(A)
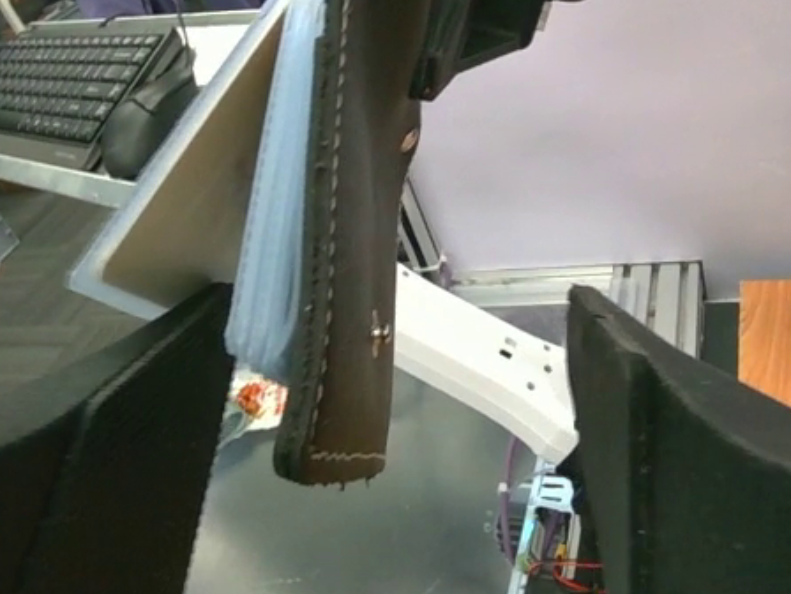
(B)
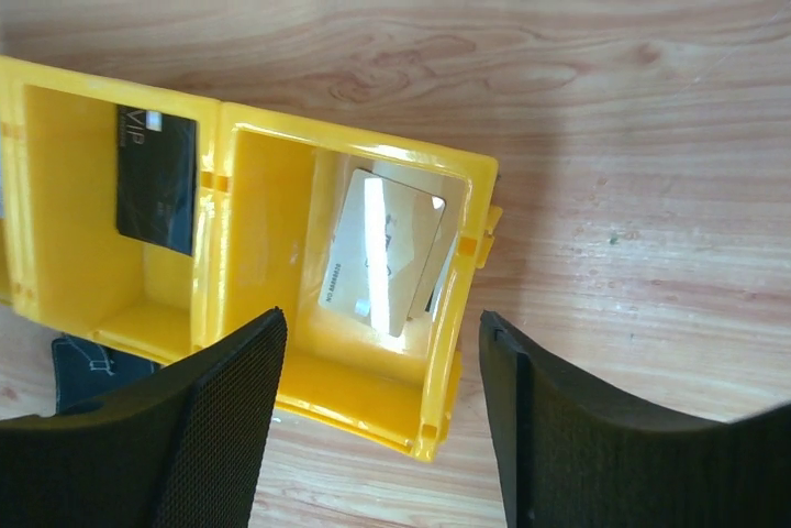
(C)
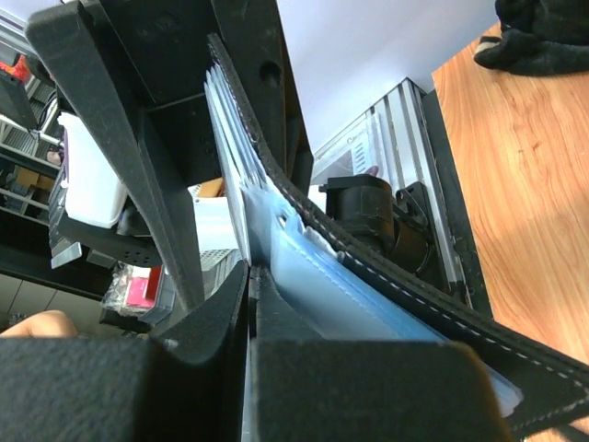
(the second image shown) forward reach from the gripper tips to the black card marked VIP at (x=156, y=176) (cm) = 13.7
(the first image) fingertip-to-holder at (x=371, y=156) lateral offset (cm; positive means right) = -0.4
